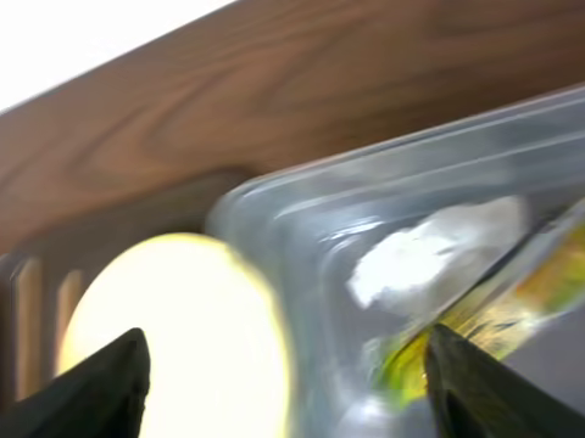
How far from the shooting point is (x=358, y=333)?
0.234m

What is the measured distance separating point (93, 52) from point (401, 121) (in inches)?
11.68

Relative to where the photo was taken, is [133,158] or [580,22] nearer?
[580,22]

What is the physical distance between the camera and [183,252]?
0.926 ft

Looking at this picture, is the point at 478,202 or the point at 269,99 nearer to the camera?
the point at 478,202

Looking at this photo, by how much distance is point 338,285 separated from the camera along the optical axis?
245 mm

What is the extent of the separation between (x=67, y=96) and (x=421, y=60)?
0.344 m

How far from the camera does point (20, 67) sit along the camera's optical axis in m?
0.367

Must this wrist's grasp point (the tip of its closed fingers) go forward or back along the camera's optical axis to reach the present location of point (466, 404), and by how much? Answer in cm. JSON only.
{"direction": "back", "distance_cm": 2.6}

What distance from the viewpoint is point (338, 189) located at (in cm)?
18.1

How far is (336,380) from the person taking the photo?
23.4cm

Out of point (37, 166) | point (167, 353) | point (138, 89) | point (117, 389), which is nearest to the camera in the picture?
point (117, 389)

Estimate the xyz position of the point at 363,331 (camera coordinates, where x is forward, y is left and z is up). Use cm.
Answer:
(23.3, -4.1, -6.6)

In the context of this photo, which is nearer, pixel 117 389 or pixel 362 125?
pixel 117 389

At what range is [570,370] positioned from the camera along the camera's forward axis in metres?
0.198

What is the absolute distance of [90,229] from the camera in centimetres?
33.8

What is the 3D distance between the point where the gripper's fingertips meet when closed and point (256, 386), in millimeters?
175

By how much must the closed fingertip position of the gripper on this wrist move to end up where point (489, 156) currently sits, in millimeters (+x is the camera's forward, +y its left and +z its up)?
(75, -87, 61)

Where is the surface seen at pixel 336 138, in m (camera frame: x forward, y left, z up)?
(0.277, -0.031, 0.056)

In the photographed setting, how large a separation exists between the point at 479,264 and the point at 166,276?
0.693ft

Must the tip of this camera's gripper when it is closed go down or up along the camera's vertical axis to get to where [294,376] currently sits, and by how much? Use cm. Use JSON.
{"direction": "down", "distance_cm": 6.1}

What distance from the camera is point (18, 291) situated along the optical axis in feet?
1.184

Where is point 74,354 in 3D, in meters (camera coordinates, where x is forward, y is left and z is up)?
(0.296, 0.167, -0.104)

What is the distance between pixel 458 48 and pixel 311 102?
10.2 cm

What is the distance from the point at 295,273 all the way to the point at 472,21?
0.654ft

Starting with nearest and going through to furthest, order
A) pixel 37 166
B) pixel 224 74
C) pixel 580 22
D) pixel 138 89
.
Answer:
pixel 580 22 < pixel 224 74 < pixel 138 89 < pixel 37 166

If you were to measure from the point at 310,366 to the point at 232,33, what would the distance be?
270 millimetres
